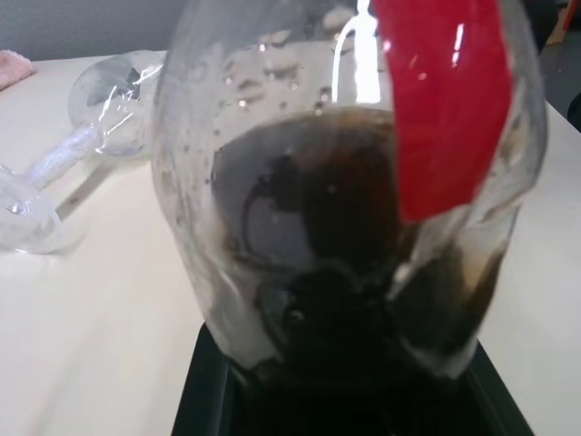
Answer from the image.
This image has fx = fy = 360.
Query: Estimate the distance between the camera and the spot at pixel (229, 217). Answer in millimeters. Leave out the unit.
Result: 118
Query: For this image, is the camera closer to the spot at pixel (117, 267) or not, when compared with the spot at pixel (136, 334)?
Result: no
Query: please estimate depth for the spot at pixel (163, 268)
Answer in millimeters. Leave out the unit.
Result: 190
Query: Which one is closer up, the spot at pixel (109, 258) or the spot at pixel (561, 251)?
Result: spot at pixel (561, 251)
Query: I want to know how far the spot at pixel (222, 222) is from the camera. Answer in millimeters. Leave out the unit.
Result: 119
